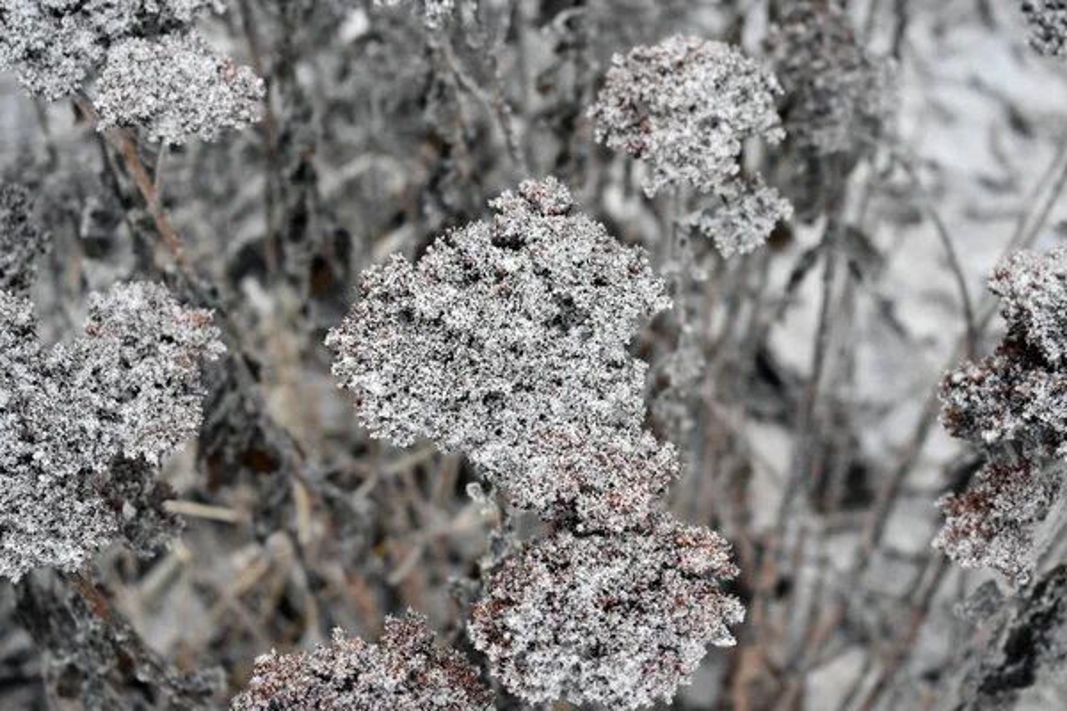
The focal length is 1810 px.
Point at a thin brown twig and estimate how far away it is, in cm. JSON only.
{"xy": [143, 183], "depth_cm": 45.2}
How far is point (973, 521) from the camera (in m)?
0.411
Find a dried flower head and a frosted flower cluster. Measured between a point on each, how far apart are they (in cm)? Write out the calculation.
Dried flower head: pixel (502, 335), depth ≈ 39.4 cm
Frosted flower cluster: pixel (548, 445), depth ≈ 39.0 cm
Gap in the image plane ≈ 2.6 cm
Depth gap = 39.4 − 39.0 = 0.4 cm
Distance = √(gap in the image plane² + depth gap²) = √(2.6² + 0.4²) = 2.6 cm
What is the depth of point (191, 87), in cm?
41.9
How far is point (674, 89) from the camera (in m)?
0.430
